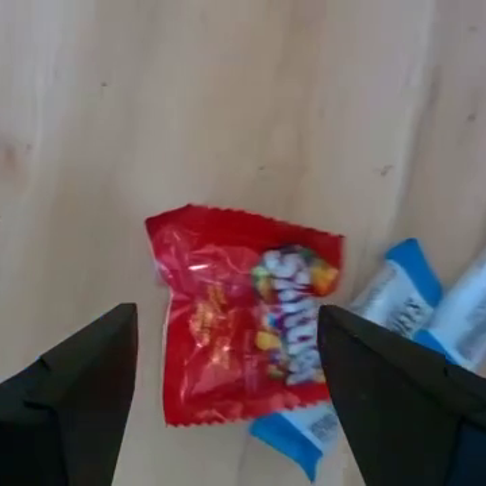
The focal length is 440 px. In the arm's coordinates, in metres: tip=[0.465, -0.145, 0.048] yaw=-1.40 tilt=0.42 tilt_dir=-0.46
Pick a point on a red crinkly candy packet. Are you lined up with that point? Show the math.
Red crinkly candy packet: at (250, 265)
Spot straight below the gripper: (197, 305)
Gap right in the image: about 0.012 m
Gap up in the image: about 0.013 m
Image right, in the arm's axes = (cos(yaw), sin(yaw)) = (cos(-1.40), sin(-1.40)) = (0.170, -0.985)
Image up, in the arm's axes = (-sin(yaw), cos(yaw)) = (0.985, 0.170)
Move = gap right * image right + gap up * image up = 0.012 * (0.170, -0.985) + 0.013 * (0.985, 0.170) = (0.015, -0.010) m
New position = tip + move = (0.465, -0.145) + (0.015, -0.010) = (0.480, -0.155) m
Length of the move = sqrt(0.015^2 + (-0.010)^2) = 0.018 m
Lined up (within 0.02 m)? 0.018 < 0.02, so yes
